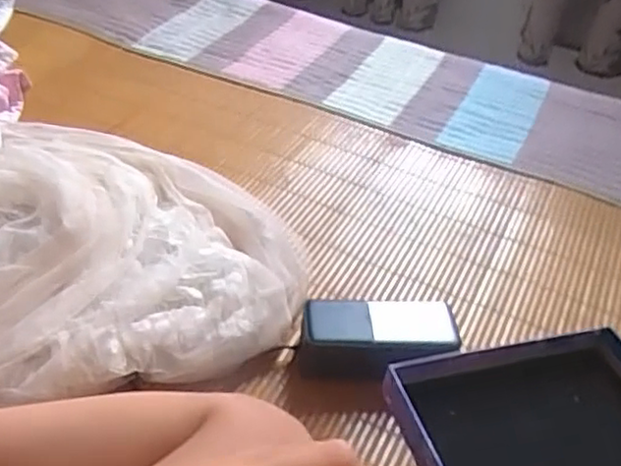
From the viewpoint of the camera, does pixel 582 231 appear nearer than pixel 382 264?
No

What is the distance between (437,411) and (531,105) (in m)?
0.640

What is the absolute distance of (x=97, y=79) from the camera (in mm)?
1028

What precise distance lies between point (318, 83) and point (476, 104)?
245mm

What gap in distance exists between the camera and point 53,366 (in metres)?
0.512

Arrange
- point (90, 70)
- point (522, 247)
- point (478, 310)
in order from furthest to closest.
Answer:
point (90, 70), point (522, 247), point (478, 310)

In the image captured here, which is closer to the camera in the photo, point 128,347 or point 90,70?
point 128,347

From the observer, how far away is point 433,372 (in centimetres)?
50.8

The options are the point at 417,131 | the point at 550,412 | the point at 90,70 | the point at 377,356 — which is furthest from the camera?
the point at 90,70

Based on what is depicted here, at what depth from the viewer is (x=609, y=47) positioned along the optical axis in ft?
4.983

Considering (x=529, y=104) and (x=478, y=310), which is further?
(x=529, y=104)

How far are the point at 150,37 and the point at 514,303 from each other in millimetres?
851

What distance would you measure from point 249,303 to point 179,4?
0.927 m

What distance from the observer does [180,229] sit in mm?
679

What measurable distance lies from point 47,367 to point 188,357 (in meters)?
0.112

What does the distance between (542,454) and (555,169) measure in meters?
0.501

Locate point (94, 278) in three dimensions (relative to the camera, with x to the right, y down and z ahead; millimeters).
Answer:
(-191, 40, 571)

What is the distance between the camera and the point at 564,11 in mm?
1480

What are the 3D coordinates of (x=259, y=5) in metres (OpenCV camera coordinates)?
(-0.104, -0.455, 1.316)

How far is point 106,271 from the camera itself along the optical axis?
58.1 cm

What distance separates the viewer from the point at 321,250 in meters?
0.719

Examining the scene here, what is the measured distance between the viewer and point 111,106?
97.4 centimetres

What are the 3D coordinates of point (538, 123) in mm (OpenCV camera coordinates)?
(320, -156, 971)
